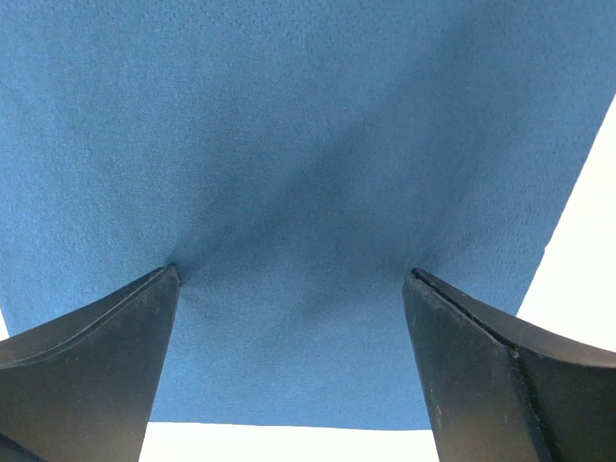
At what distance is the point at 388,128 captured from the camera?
0.128 metres

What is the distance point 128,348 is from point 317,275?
0.071m

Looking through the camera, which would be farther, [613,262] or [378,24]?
[613,262]

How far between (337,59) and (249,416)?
0.515 feet

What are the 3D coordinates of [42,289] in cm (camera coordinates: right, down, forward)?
(-9.9, 2.2, 14.9)

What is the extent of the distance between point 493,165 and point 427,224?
0.028 meters

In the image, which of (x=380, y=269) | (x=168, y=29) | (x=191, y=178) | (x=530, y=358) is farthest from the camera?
(x=380, y=269)

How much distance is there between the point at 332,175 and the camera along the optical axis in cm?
13.4

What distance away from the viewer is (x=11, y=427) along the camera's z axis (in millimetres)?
62

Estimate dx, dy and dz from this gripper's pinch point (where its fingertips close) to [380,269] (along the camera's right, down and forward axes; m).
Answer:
(0.034, -0.002, 0.005)

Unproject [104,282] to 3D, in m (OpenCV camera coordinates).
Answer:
(-0.075, 0.019, 0.149)

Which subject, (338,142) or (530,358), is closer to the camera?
(530,358)

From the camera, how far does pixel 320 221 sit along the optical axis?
14.2 centimetres

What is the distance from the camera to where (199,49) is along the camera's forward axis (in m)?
0.114

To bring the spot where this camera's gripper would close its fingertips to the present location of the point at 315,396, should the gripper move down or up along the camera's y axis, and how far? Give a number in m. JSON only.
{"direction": "down", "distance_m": 0.057}

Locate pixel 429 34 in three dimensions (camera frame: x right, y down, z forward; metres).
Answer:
(0.034, -0.055, 0.116)

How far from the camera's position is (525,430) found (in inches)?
2.90

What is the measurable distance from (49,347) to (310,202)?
8.6 cm

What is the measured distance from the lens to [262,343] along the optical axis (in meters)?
0.168

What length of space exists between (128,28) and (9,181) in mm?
64

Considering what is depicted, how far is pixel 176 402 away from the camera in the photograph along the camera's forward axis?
182 millimetres

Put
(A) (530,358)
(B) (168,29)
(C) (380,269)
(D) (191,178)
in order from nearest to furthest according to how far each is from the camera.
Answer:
1. (A) (530,358)
2. (B) (168,29)
3. (D) (191,178)
4. (C) (380,269)

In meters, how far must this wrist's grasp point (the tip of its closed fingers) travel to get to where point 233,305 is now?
0.026

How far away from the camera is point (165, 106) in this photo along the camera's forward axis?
0.120 meters

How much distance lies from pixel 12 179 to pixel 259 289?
9.0cm

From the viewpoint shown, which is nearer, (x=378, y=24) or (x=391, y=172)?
(x=378, y=24)

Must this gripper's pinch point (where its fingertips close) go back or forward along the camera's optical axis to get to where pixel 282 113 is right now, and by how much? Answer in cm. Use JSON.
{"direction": "back", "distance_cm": 2.6}
